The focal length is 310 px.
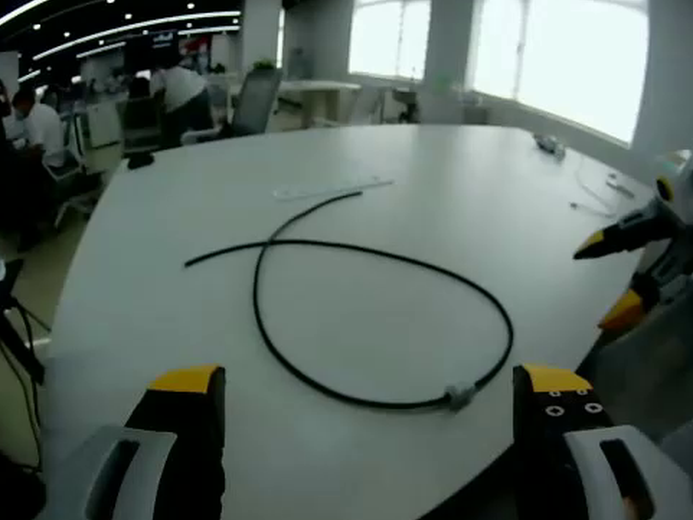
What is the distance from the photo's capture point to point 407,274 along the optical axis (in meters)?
0.439

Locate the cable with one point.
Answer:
(378, 260)

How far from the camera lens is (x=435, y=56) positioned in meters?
2.592

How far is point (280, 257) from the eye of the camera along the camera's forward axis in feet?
1.503

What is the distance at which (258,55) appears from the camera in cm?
425.3

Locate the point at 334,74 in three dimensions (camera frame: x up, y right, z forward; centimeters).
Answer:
(299.5, -23.1, 428.0)

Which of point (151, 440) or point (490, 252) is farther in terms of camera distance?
point (490, 252)

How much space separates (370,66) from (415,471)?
170.75 inches

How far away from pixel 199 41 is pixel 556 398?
7.167 m

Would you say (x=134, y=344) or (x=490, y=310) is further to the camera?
(x=490, y=310)

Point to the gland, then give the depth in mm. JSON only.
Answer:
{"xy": [457, 393], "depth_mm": 263}

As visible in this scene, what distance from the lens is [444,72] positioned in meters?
2.583

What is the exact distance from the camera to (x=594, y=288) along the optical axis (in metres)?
0.406

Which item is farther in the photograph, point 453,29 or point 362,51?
point 362,51

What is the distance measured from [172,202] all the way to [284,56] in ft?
19.932

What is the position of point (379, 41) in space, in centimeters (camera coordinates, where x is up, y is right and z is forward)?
(283.6, 39.0, 320.3)

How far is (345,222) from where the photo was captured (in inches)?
21.83

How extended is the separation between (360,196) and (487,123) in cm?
246.2

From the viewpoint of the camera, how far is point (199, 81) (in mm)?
1713
